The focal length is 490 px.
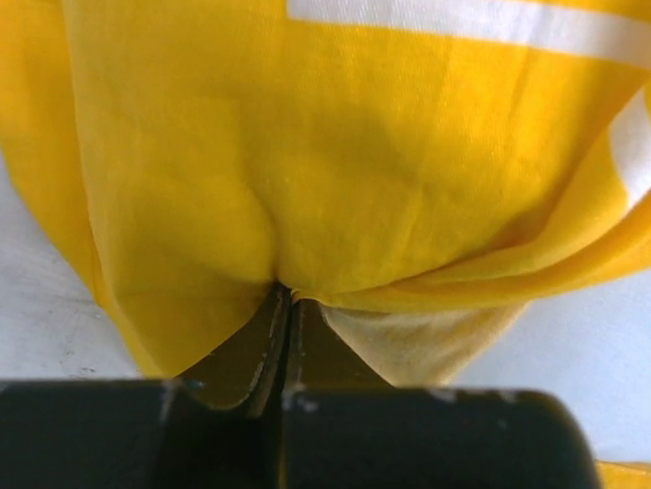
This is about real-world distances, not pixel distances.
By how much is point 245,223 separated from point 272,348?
40mm

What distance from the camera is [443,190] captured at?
0.356ft

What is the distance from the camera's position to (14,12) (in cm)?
12.5

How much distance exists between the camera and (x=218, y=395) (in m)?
0.068

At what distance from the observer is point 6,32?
128mm

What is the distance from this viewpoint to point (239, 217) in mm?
121

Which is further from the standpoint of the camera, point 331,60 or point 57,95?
point 57,95

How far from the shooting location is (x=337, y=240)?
12.1 cm

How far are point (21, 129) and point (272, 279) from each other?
3.52 inches

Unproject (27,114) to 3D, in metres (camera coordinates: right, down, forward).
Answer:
(-0.088, -0.038, 0.139)

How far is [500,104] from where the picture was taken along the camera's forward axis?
0.332 ft

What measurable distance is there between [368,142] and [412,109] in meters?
0.012

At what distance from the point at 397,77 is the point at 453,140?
1.8 cm

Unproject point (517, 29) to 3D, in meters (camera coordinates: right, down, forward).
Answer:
(0.038, -0.043, 0.096)

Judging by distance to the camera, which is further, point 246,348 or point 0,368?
point 0,368

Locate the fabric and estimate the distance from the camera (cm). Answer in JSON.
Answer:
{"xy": [329, 145], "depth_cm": 10.6}

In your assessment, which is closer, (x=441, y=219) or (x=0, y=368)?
(x=441, y=219)

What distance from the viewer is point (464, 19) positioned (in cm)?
9.2
